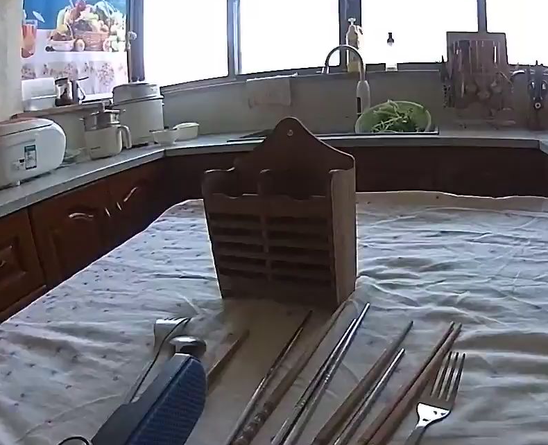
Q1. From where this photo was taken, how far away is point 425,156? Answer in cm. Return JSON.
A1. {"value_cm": 134.4}

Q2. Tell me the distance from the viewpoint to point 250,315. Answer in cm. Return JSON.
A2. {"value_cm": 42.5}

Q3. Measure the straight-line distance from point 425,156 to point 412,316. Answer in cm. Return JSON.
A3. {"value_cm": 108.0}

